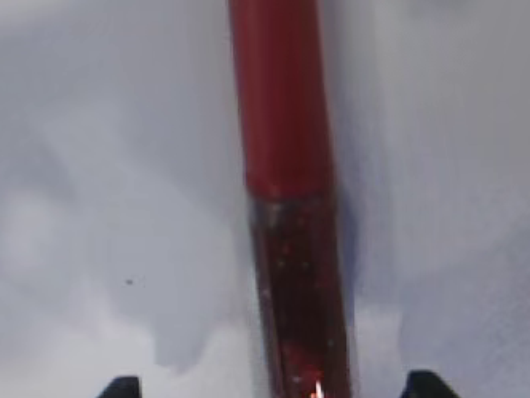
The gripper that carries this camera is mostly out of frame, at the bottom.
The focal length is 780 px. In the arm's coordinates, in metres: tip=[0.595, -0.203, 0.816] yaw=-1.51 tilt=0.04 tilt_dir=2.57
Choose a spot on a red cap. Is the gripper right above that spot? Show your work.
Red cap: pixel (283, 87)
Going straight down, the gripper lands at: (269, 372)
Offset right in the image ≈ 0.002 m
Offset up in the image ≈ 0.046 m
Image right, in the arm's axes = (cos(yaw), sin(yaw)) = (cos(-1.51), sin(-1.51)) = (0.061, -0.998)
Image up, in the arm's axes = (-sin(yaw), cos(yaw)) = (0.998, 0.061)
Move = offset right × image right + offset up × image up = 0.002 × (0.061, -0.998) + 0.046 × (0.998, 0.061) = (0.046, 0.001) m
New position = tip + move = (0.595, -0.203) + (0.046, 0.001) = (0.641, -0.202) m
Length of the move = √(0.046² + 0.001²) = 0.046 m
Lined up (within 0.02 m)? 0.046 ≥ 0.02, so no
